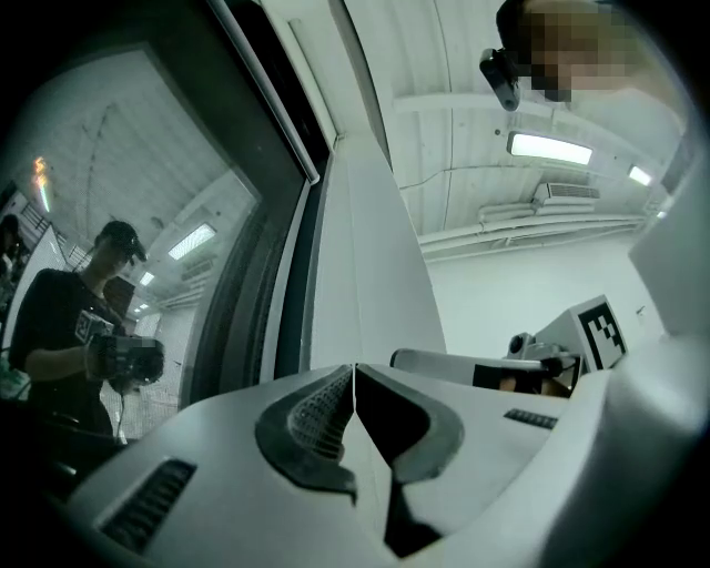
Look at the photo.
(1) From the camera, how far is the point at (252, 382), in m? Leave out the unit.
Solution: 0.205
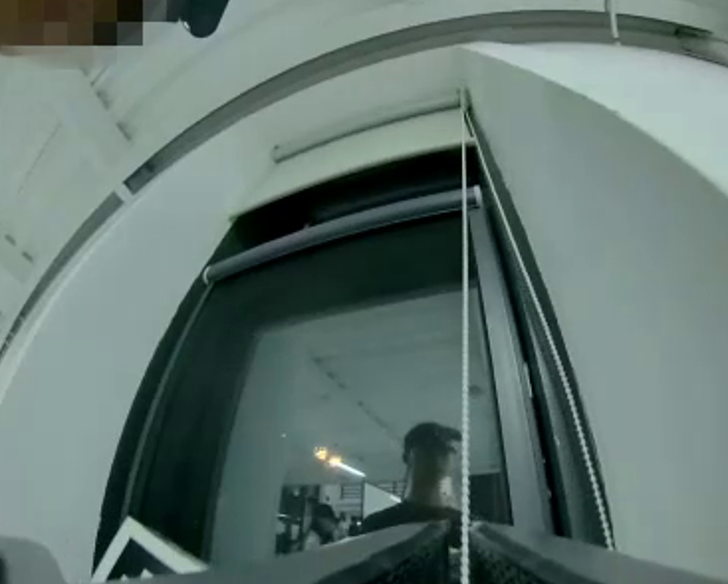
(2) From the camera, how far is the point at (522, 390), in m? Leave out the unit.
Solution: 0.284
